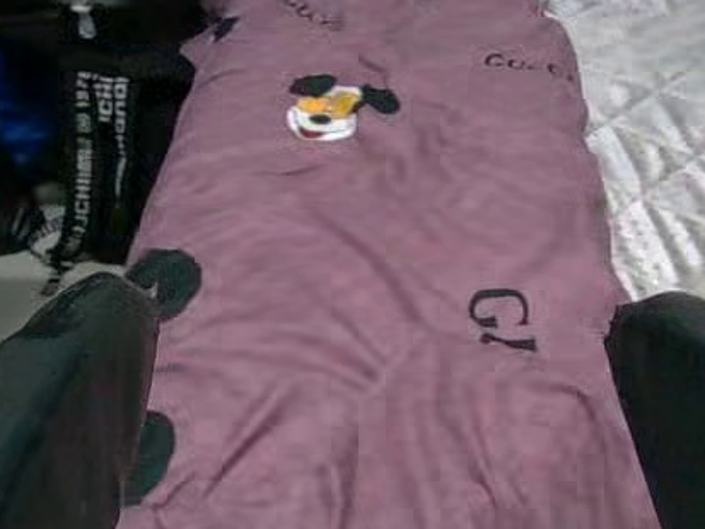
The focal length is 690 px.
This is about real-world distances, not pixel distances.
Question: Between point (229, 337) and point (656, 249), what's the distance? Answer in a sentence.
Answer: I'd say 364 mm.

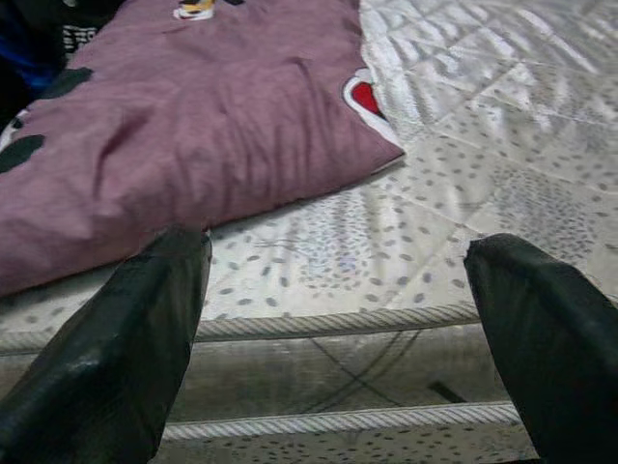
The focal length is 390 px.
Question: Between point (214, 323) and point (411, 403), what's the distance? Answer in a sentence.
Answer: I'd say 138 mm.

